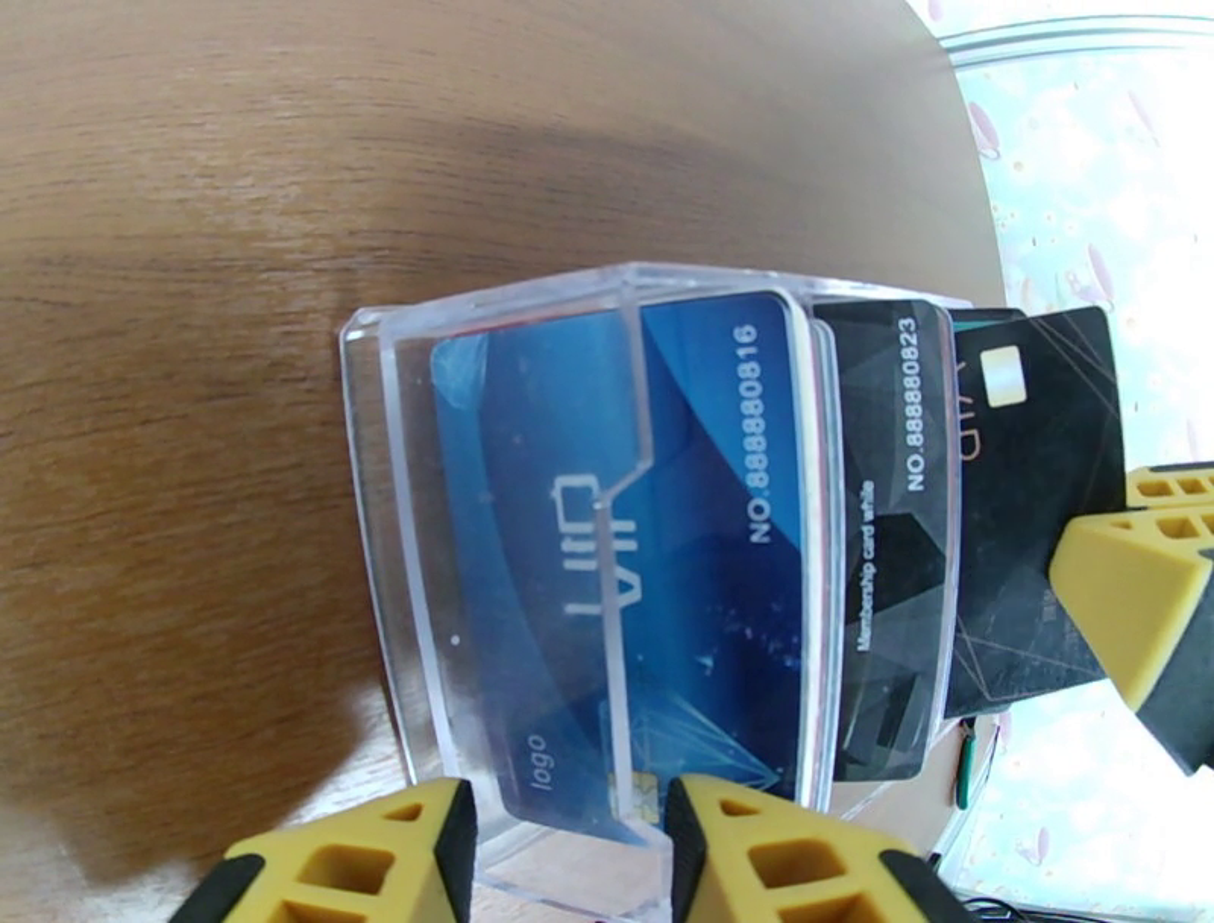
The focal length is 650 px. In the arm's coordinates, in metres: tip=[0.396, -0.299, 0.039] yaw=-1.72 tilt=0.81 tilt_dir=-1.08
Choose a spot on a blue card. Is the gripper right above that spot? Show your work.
Blue card: pixel (609, 532)
Going straight down, the gripper lands at: (596, 792)
Error right in the picture ≈ -0.004 m
Error up in the picture ≈ 0.042 m
Picture right, in the arm's axes = (cos(yaw), sin(yaw)) = (cos(-1.72), sin(-1.72)) = (-0.149, -0.989)
Picture up, in the arm's axes = (-sin(yaw), cos(yaw)) = (0.989, -0.149)
Move = error right * picture right + error up * picture up = -0.004 * (-0.149, -0.989) + 0.042 * (0.989, -0.149) = (0.042, -0.002) m
Goal = tip + move = (0.396, -0.299) + (0.042, -0.002) = (0.438, -0.301) m
Distance to move = sqrt(0.042^2 + (-0.002)^2) = 0.042 m
Lined up (within 0.02 m)? 0.042 >= 0.02, so no
